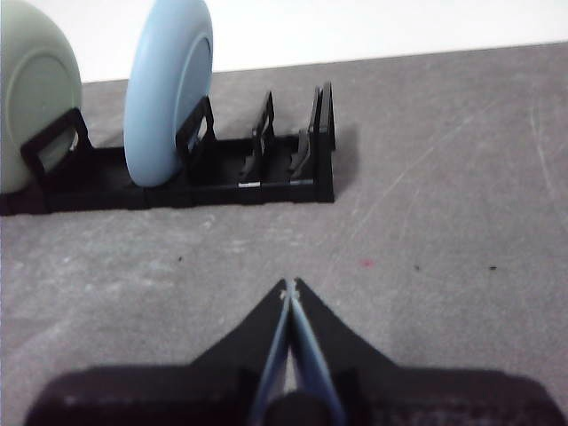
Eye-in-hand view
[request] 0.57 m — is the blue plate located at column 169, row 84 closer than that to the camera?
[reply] yep
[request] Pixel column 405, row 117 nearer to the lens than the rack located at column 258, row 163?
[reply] nope
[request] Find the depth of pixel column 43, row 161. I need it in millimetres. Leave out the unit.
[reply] 430
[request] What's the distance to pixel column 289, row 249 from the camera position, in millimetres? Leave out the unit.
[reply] 336
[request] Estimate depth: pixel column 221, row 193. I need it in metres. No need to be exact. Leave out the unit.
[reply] 0.40
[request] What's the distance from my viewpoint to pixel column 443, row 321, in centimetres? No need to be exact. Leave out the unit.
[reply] 26
